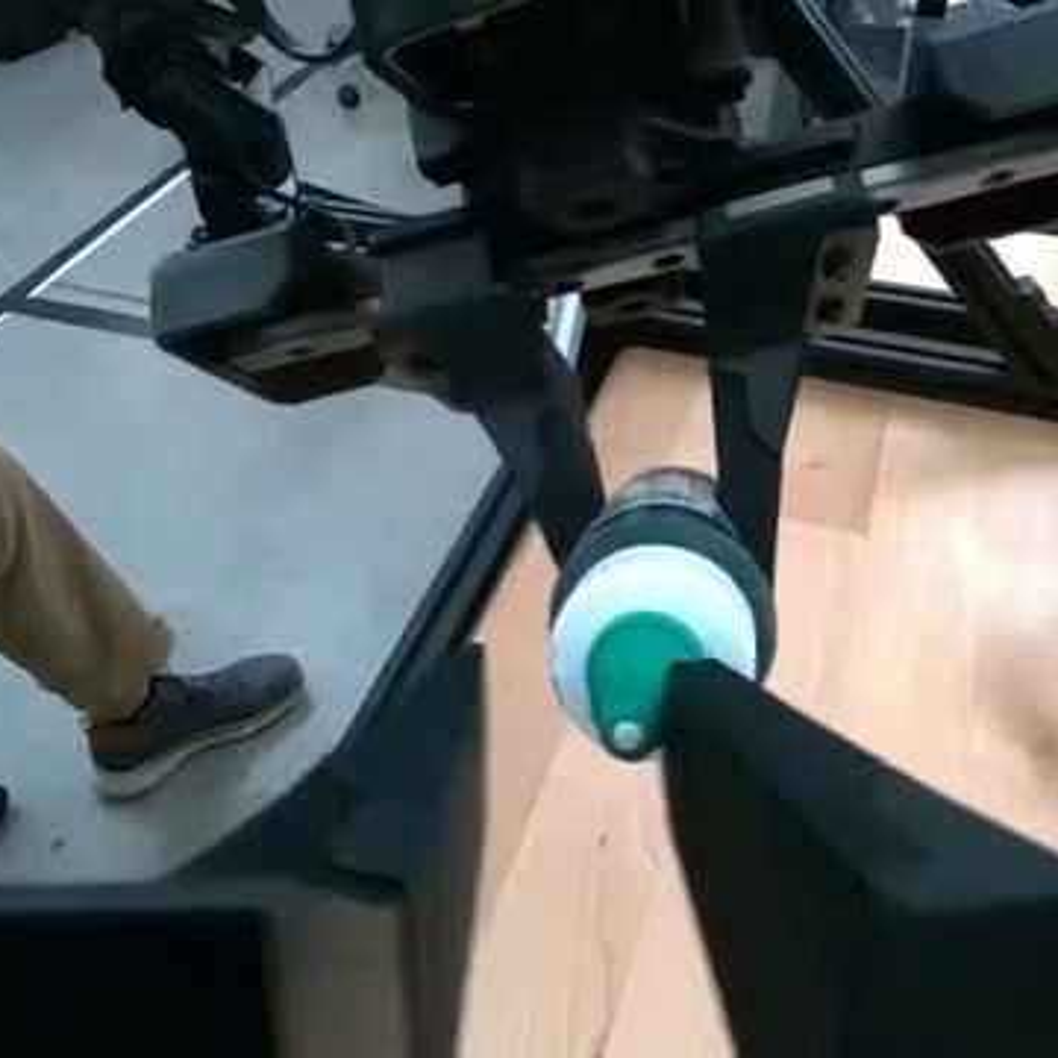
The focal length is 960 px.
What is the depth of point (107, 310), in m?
2.175
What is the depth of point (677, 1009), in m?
0.289
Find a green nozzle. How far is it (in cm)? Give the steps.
Pixel: (645, 645)
Edges: (603, 739), (666, 616)
Apparent size = sqrt((666 - 603)^2 + (739 - 616)^2) = 138 px
Real size: about 1.5 cm
Distance from the camera = focal length * real size / apparent size = 960 * 1.5 / 138 = 10.4 cm
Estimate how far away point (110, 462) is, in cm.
178.6
